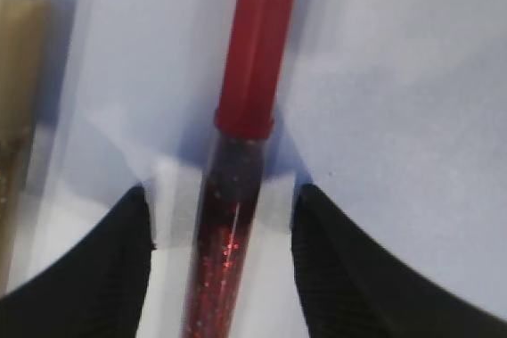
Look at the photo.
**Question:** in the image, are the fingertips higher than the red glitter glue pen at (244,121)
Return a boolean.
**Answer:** False.

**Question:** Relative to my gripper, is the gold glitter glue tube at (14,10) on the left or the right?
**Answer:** Left for the gold glitter glue tube at (14,10).

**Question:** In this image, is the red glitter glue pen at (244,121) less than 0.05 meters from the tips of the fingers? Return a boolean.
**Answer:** True

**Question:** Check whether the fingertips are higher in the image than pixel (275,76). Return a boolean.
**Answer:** False.

